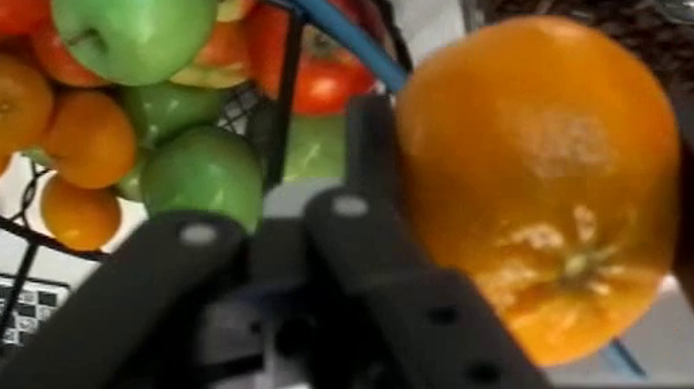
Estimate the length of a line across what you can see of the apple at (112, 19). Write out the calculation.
Actual size ≈ 6.9 cm
Opposite edges: (52, 6), (206, 41)
Size in the image = √((206 - 52)² + (41 - 6)²) = 158 px
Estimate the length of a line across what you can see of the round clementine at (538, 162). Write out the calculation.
Actual size ≈ 4.9 cm
Opposite edges: (432, 54), (659, 284)
Size in the image = √((659 - 432)² + (284 - 54)²) = 323 px
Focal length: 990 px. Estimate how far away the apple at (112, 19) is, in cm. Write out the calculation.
Distance = focal length · actual size / size in the image = 990 · 6.9 / 158 = 43.2 cm
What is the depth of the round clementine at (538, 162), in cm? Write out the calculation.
Distance = focal length · actual size / size in the image = 990 · 4.9 / 323 = 15.0 cm
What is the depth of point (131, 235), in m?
0.118
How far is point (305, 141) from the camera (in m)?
0.585
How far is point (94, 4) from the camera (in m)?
0.423
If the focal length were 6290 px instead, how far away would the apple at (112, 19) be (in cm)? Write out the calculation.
Distance = focal length · actual size / size in the image = 6290 · 6.9 / 158 = 274.7 cm
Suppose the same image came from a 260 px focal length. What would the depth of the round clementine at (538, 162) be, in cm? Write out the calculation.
Distance = focal length · actual size / size in the image = 260 · 4.9 / 323 = 3.9 cm
